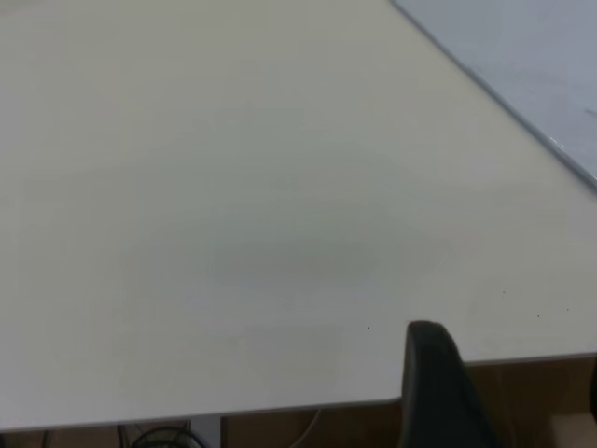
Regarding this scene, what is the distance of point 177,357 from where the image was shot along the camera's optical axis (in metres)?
0.468

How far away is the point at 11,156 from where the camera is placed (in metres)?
0.555

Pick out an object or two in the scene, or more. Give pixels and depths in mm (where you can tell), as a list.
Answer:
- bag (532, 56): 595 mm
- brown floor (281, 432)

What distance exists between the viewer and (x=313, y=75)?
591mm

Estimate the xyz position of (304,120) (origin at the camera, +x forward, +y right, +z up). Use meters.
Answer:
(0.567, 0.000, 0.109)

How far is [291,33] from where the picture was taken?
0.616 meters

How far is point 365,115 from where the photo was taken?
1.864 feet

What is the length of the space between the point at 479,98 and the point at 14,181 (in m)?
0.457

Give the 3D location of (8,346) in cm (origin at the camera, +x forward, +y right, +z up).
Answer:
(47.4, -24.3, -9.5)

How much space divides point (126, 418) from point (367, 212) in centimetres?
26.5

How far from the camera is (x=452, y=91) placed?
0.578m

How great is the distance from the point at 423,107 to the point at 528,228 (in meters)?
0.157

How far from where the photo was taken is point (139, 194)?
20.98 inches

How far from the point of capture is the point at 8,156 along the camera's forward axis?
0.555 metres

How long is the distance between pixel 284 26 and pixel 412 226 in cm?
26.9

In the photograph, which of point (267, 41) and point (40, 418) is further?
point (267, 41)
